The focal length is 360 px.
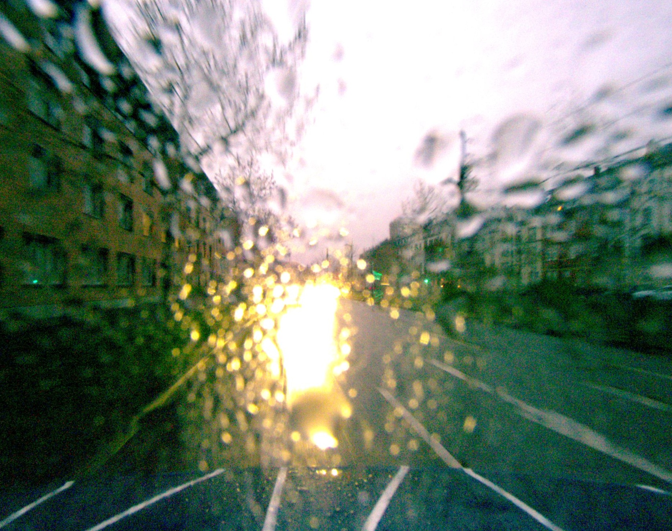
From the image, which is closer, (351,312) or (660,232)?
(351,312)

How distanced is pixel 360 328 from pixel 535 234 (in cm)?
5860

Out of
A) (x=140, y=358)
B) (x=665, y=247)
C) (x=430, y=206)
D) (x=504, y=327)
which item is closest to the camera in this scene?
(x=140, y=358)

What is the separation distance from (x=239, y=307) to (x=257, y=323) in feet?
22.0

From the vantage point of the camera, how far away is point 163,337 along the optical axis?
8771mm

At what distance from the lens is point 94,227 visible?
16.7 metres

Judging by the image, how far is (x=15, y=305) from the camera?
11130 mm

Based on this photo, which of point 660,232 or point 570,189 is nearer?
point 660,232

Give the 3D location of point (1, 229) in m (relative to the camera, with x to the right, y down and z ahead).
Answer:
(-11.34, -1.24, 10.66)

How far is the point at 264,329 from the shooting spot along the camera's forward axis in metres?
13.2

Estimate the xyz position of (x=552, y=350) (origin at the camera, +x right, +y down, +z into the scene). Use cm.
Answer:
(511, 210, 940)

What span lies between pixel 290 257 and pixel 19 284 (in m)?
25.2

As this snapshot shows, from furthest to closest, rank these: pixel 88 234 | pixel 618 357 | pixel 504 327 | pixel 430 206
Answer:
pixel 430 206 > pixel 88 234 > pixel 504 327 > pixel 618 357

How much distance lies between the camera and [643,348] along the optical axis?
8.80 meters

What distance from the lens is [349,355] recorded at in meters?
8.60

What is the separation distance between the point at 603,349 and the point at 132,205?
23.6 meters

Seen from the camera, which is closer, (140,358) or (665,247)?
(140,358)

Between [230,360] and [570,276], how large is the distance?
59.7 metres

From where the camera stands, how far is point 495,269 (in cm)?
7367

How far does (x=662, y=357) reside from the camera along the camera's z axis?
7.89 m

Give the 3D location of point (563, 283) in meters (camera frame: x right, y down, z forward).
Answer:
(32.13, 2.82, 57.24)

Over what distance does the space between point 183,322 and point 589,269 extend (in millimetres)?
55722

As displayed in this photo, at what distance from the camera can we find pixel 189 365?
21.2 ft
